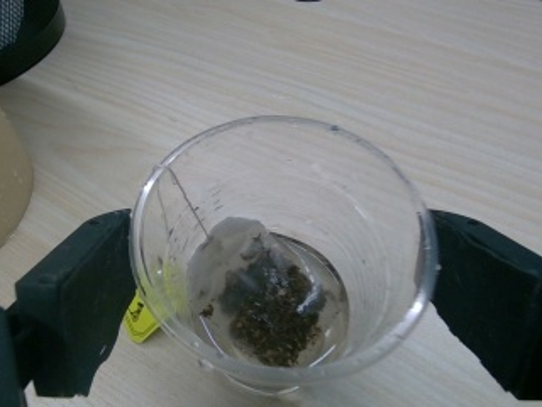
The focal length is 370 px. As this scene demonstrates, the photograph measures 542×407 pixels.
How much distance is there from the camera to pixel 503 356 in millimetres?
76

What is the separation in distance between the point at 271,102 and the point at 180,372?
18.1 cm

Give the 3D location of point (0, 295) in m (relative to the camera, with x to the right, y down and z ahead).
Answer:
(-0.129, 0.044, 0.165)

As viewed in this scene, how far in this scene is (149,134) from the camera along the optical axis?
0.23 metres

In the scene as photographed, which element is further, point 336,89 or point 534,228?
point 336,89

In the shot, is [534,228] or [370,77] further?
[370,77]

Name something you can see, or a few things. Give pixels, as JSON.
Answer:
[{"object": "clear plastic cup", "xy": [283, 255]}]

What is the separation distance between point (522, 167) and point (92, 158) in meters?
0.26

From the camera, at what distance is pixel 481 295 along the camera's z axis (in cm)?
8.0

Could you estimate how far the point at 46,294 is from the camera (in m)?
0.06

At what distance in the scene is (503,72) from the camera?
0.961 feet

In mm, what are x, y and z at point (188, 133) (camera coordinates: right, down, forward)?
(-54, -46, 237)

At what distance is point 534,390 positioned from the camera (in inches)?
2.87

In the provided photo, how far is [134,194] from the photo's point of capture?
20.5 centimetres

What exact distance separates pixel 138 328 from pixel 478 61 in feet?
1.02

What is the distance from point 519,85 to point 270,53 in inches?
7.33

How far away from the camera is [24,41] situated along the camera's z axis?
0.26 m

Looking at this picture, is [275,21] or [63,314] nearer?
[63,314]
